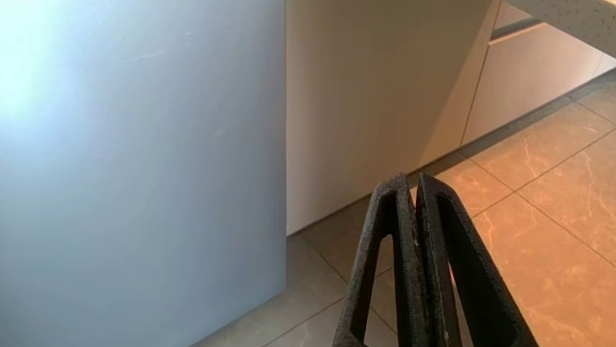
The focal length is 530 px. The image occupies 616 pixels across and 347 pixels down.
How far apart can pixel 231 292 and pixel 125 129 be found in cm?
44.2

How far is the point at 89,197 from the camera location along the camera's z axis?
715 mm

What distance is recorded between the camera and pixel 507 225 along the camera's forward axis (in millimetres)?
1296

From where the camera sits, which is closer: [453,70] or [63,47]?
[63,47]

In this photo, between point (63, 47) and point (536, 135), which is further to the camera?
point (536, 135)

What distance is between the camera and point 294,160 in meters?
1.04

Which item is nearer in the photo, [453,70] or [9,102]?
[9,102]

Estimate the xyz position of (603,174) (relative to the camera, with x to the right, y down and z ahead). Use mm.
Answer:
(854, 1, 1426)

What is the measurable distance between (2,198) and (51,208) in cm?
5.7

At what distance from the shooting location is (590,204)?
4.399 ft

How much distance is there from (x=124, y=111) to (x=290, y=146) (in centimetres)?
38.0

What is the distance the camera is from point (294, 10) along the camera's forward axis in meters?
0.83

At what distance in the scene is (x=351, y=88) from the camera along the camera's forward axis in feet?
3.32

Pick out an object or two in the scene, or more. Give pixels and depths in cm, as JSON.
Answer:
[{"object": "floor tiles", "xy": [579, 239], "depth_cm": 125.5}]

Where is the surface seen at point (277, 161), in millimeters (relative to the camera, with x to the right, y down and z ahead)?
(-48, -19, 886)

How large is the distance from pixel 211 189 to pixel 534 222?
2.872ft

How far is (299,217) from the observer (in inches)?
45.21

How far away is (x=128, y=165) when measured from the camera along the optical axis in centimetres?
72.3
